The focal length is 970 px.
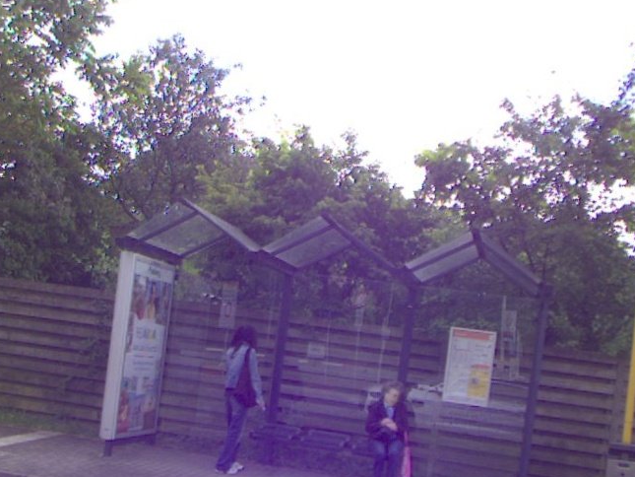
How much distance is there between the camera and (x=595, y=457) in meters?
11.4

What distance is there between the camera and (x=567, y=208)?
1179 centimetres

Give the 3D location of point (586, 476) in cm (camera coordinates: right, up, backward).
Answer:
(318, -271, -1129)

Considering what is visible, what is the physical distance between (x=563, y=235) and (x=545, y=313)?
1708 millimetres

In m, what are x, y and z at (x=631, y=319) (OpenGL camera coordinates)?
(3.97, -1.00, -12.26)

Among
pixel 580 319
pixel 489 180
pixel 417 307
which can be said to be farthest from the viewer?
pixel 489 180

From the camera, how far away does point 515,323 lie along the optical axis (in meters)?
11.6

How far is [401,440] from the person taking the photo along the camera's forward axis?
35.0 ft

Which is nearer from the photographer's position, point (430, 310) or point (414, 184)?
point (430, 310)

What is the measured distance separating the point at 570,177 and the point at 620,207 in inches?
112

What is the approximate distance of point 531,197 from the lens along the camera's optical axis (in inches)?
453

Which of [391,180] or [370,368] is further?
[391,180]

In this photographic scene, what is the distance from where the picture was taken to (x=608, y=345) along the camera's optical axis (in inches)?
452

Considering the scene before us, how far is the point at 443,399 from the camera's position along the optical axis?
11.0 m

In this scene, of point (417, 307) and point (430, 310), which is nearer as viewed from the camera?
point (417, 307)

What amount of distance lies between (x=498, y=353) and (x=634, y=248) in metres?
2.51

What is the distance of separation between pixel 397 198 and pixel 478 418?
3321 mm

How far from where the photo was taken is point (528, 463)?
9.57 metres

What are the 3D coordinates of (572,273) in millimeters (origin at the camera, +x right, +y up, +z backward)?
(3064, -414, -11761)

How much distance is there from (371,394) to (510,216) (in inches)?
112

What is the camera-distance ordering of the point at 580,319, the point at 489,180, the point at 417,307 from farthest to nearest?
1. the point at 489,180
2. the point at 580,319
3. the point at 417,307

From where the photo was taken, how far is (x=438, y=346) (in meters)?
11.8

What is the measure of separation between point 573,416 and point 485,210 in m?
2.78
